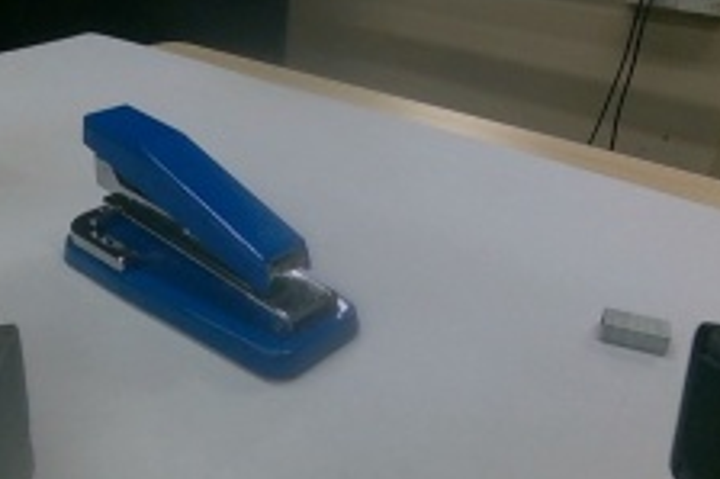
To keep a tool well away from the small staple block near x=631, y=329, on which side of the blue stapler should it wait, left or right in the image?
left
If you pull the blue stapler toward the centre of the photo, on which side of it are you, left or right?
right
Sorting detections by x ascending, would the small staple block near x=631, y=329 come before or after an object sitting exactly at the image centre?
after
